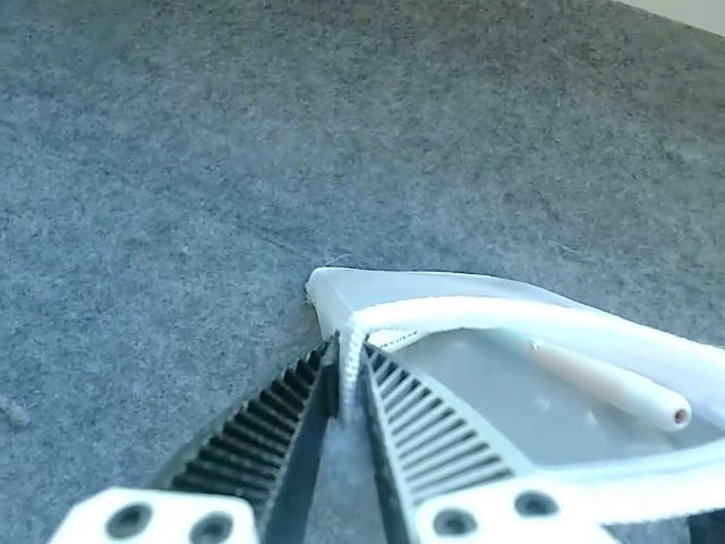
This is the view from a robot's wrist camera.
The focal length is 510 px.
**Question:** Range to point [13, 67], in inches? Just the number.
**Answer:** 13.8

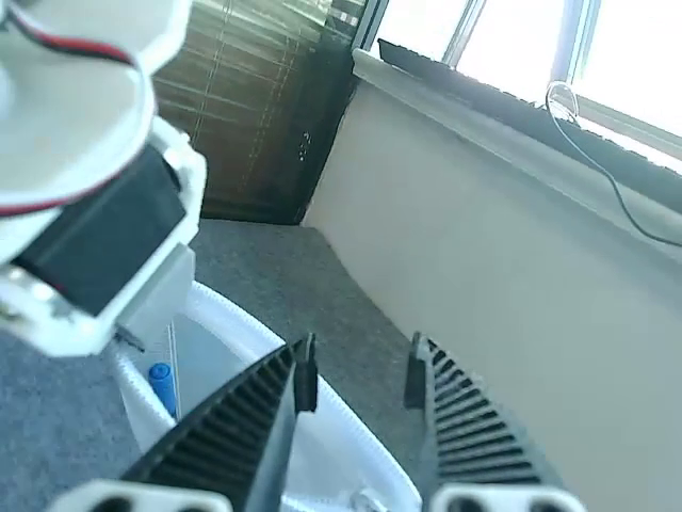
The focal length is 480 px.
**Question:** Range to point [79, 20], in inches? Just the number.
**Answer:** 3.4

